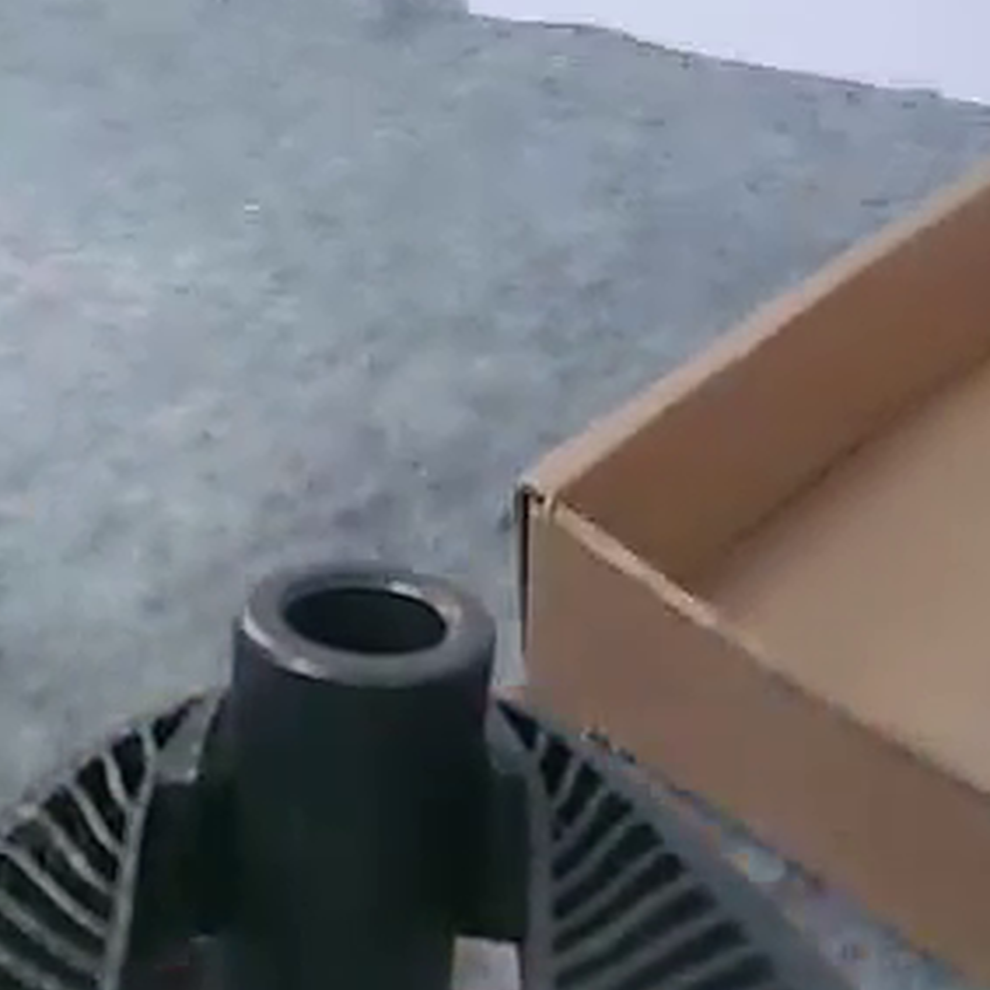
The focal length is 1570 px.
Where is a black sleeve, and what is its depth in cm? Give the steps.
Location: (344, 879)
Edge pixels: (224, 828), (486, 834)
Span in the image = sqrt((486 - 224)^2 + (834 - 828)^2) = 262 px
Physical span: about 1.9 cm
Distance from the camera = focal length * physical span / span in the image = 1570 * 1.9 / 262 = 11.4 cm
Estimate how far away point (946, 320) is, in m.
0.31
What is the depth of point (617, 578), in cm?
22.0
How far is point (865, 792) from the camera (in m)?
0.20
